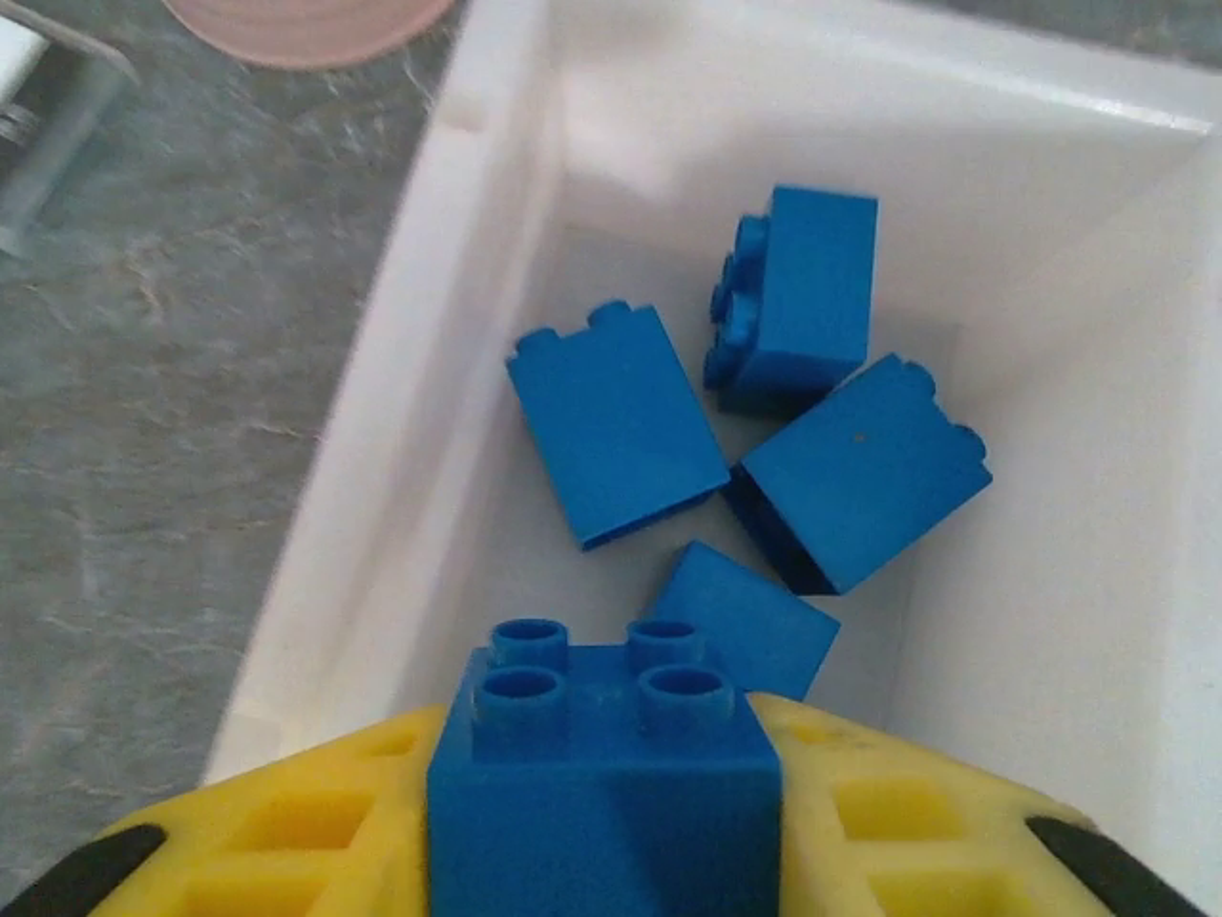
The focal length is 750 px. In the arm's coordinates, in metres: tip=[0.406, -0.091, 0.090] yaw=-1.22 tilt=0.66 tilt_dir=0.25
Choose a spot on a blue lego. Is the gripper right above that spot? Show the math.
Blue lego: at (604, 778)
Going straight down, the gripper lands at: (611, 738)
Offset right in the picture ≈ -0.003 m
Offset up in the picture ≈ 0.001 m
Picture right, in the arm's axes = (cos(yaw), sin(yaw)) = (cos(-1.22), sin(-1.22)) = (0.344, -0.939)
Picture up, in the arm's axes = (-sin(yaw), cos(yaw)) = (0.939, 0.344)
Move = offset right · picture right + offset up · picture up = -0.003 · (0.344, -0.939) + 0.001 · (0.939, 0.344) = (0.000, 0.003) m
Target = tip + move = (0.406, -0.091) + (0.000, 0.003) = (0.406, -0.088) m
Distance to move = √(0.000² + 0.003²) = 0.003 m
Lined up (within 0.02 m)? 0.003 < 0.02, so yes
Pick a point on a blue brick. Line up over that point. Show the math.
Blue brick: at (871, 467)
Going straight down, the gripper lands at: (611, 738)
Offset right in the picture ≈ 0.053 m
Offset up in the picture ≈ 0.042 m
Picture right, in the arm's axes = (cos(yaw), sin(yaw)) = (cos(-1.22), sin(-1.22)) = (0.344, -0.939)
Picture up, in the arm's axes = (-sin(yaw), cos(yaw)) = (0.939, 0.344)
Move = offset right · picture right + offset up · picture up = 0.053 · (0.344, -0.939) + 0.042 · (0.939, 0.344) = (0.058, -0.035) m
Target = tip + move = (0.406, -0.091) + (0.058, -0.035) = (0.464, -0.126) m
Distance to move = √(0.058² + (-0.035)²) = 0.068 m
Lined up already (within 0.02 m)? 0.068 ≥ 0.02, so no
